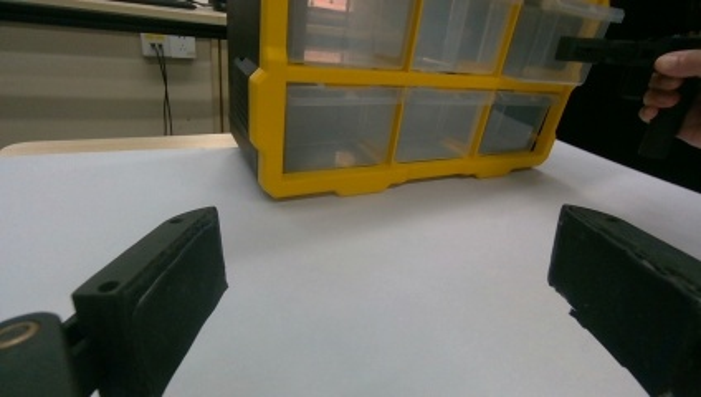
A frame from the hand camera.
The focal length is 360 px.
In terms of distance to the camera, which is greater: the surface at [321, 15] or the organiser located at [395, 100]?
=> Of the surface at [321, 15] and the organiser located at [395, 100], the camera is farther from the organiser located at [395, 100].
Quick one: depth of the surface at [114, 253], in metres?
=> The distance from the camera to the surface at [114, 253] is 0.237 m.
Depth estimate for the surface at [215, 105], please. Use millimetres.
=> The camera sees the surface at [215, 105] at a depth of 1609 mm.
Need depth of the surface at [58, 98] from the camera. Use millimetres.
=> From the lens, the surface at [58, 98] is about 1343 mm away.
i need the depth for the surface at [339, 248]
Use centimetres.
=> The estimated depth of the surface at [339, 248] from the camera is 27.7 cm.
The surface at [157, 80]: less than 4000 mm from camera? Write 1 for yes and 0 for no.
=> 1
